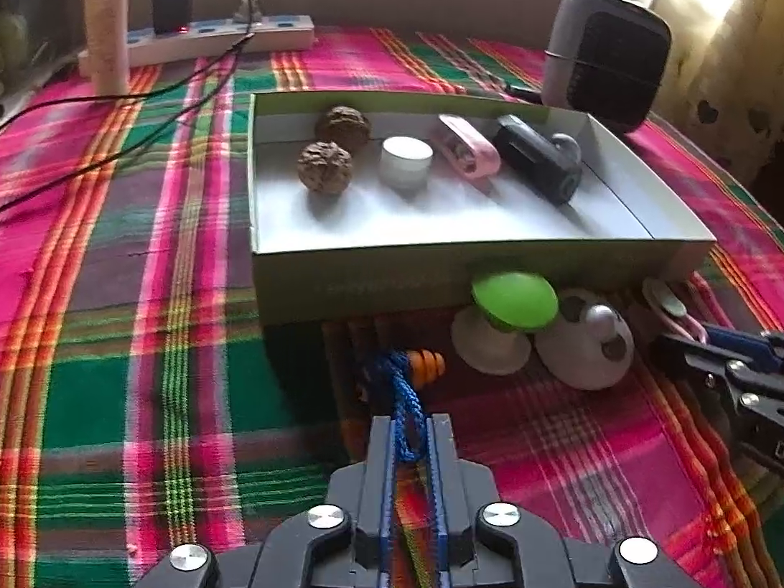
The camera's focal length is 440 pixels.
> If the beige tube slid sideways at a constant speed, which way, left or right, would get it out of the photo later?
right
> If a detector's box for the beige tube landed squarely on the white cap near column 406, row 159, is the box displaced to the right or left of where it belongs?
right
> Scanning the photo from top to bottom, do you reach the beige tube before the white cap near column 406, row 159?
yes
